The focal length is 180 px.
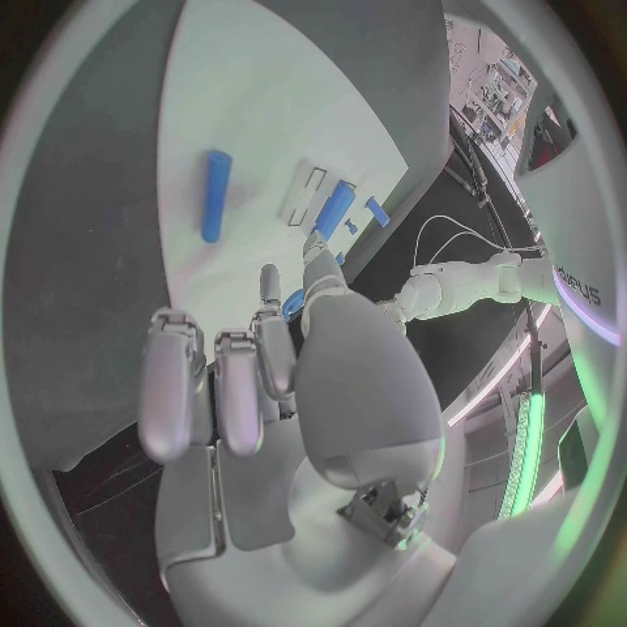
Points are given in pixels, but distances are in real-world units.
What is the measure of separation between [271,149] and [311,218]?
0.264 ft

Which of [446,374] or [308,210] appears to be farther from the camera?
[446,374]

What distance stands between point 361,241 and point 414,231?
360 mm

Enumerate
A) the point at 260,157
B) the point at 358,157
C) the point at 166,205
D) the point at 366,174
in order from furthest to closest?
the point at 366,174 > the point at 358,157 > the point at 260,157 > the point at 166,205

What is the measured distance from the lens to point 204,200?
101 mm

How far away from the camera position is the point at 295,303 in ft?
1.244

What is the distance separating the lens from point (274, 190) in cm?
13.6

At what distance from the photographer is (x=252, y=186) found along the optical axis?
0.119 meters

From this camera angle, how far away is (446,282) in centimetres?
34.4

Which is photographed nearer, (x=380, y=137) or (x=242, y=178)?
(x=242, y=178)

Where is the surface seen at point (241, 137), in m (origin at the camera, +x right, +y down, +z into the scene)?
(-0.042, -0.088, 0.085)

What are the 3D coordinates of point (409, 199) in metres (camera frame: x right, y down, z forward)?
(0.315, -0.280, 0.448)

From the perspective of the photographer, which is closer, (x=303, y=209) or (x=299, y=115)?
(x=299, y=115)

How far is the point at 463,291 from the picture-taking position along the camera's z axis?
13.11 inches

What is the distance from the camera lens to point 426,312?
378 millimetres

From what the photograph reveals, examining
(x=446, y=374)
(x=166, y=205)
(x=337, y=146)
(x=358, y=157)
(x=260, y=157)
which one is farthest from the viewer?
(x=446, y=374)

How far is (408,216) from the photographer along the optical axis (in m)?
0.603

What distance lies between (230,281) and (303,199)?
0.107 metres

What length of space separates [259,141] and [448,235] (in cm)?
74.5

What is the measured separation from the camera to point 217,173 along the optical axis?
7.9 centimetres

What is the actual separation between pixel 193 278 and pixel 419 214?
2.492ft

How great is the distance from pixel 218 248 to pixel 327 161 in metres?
0.122

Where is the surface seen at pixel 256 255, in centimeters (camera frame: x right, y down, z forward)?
(-5.6, -5.0, 18.7)
